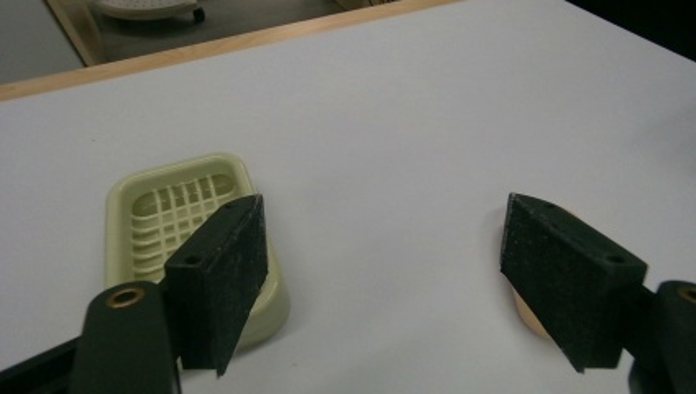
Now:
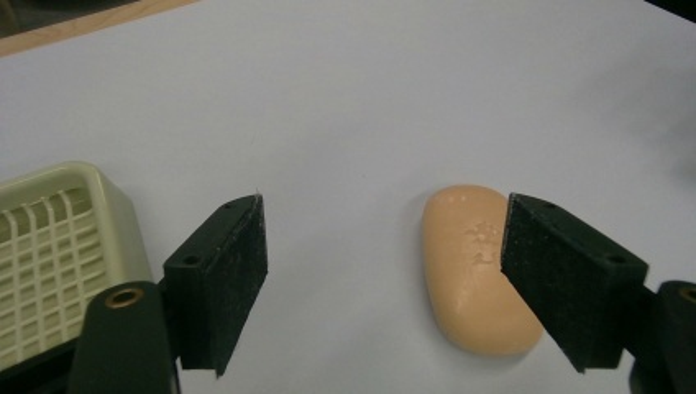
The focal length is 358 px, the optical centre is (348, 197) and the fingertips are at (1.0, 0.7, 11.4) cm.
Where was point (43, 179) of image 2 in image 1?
[197, 164]
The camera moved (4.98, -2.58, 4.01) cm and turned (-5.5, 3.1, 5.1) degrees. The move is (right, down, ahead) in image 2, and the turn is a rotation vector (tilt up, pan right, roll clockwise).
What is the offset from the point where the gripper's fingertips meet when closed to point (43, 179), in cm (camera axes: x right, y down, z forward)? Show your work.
Same point in image 1: (197, 164)
Lens distortion: small
Corrected for the turn = (197, 164) rotated by (5.5, -3.1, -5.1) degrees = (168, 143)
Disparity in x = 168 - 43 = 125 px
Pixels from centre = 168 - 348 = -180 px
Depth = (focal length * move right - pixels from centre * move ahead) / disparity = (358 * 4.98 - (-180) * 4.01) / 125 = (1782.84 - (-721.8)) / 125 = 2504.64 / 125 = 20.0 cm
Right of the camera ~ -17.3 cm
Down from the camera ~ -1.0 cm
From the fingertips = (right, down, depth) - fingertips = (-17.3, -1.0, 20.0) - (1.0, 0.7, 11.4) = (-18.3, -1.7, 8.6) cm
Is that point where the fingertips would close? no
